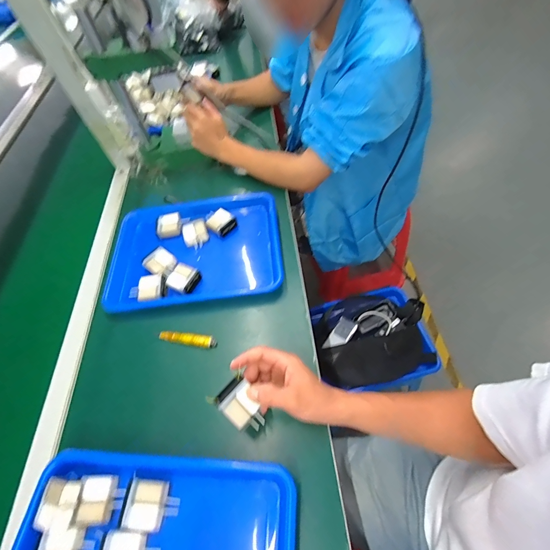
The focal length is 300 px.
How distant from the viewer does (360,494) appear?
508 mm

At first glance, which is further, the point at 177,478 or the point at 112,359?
the point at 112,359

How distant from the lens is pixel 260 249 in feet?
1.999

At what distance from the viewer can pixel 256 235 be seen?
2.103 ft

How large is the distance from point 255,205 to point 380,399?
44.6 centimetres

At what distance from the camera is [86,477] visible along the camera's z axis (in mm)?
389

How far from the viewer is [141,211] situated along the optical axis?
67.6 centimetres

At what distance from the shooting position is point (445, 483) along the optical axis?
464 mm

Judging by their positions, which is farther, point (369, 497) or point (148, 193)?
point (148, 193)

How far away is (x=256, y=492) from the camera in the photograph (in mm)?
384

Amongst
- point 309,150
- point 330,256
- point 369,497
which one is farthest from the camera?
point 330,256

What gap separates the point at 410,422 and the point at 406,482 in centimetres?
18.2

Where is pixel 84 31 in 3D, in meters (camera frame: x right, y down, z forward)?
(-0.371, -0.475, 0.589)

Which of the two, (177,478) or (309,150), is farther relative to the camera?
(309,150)

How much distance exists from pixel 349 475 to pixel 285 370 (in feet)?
0.909

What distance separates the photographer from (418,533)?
0.463 metres

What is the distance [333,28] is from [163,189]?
52.8cm

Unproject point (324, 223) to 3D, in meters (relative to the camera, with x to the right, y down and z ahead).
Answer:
(0.146, -0.153, 0.894)

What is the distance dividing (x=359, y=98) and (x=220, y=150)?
0.328 metres

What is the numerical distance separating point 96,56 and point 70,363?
0.600 m

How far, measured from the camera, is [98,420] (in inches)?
18.17

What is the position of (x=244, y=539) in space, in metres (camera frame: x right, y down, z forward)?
(-0.038, 0.322, 0.369)

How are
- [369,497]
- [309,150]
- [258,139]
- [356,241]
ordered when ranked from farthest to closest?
[356,241] > [258,139] > [309,150] > [369,497]
